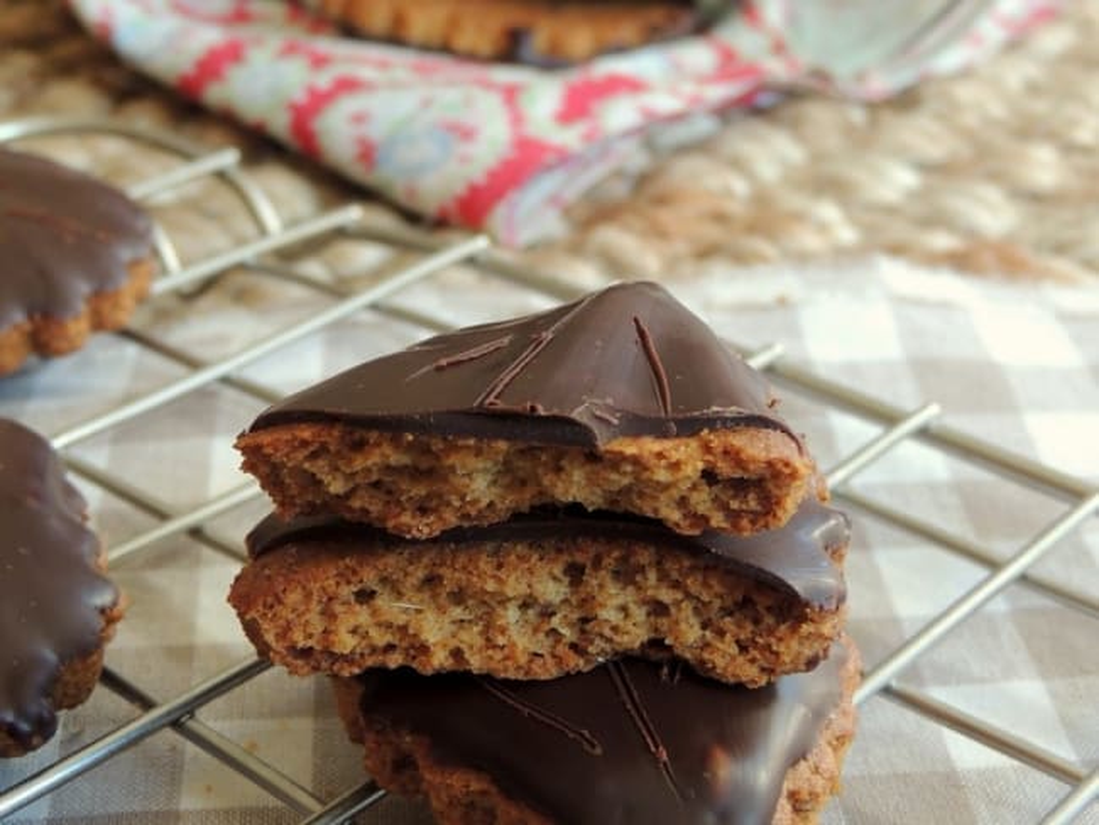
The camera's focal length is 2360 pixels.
Give me the direct distance from the chocolate covered biscuit at (545,597) to point (680,457). Report lengths in metres.
The distance is about 0.023 m.
What's the depth of the chocolate covered biscuit at (545,597) in this frame in metres?
About 0.243 m from the camera.
camera to point (680,457) distance pls
Report lengths in metres.
I'd estimate 0.231 m.
what is distance between point (667,602) and point (16,496)
Report lengths in metres.
~0.077 m
Checking: how far is point (667,602) from my camera right now in metres?
0.242 m from the camera.
